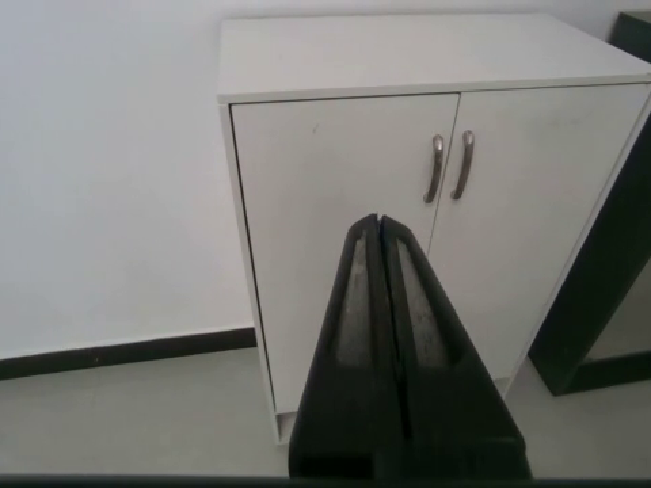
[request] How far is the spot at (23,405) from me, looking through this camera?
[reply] 0.969 metres
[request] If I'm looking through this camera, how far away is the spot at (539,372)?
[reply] 1.013 metres
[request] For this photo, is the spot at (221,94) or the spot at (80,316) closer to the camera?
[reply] The spot at (221,94)
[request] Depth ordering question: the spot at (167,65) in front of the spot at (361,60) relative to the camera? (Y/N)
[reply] N
